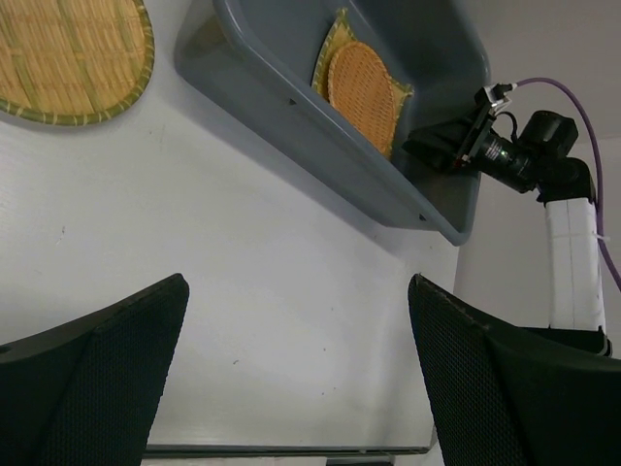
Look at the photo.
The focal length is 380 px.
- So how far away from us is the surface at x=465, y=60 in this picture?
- 68.6 cm
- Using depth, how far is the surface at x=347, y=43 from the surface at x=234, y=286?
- 39.8 cm
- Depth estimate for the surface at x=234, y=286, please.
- 45.1 cm
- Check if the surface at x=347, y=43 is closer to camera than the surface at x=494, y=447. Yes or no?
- no
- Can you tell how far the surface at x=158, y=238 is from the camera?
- 38.5 cm
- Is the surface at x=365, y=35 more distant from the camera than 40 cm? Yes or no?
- yes
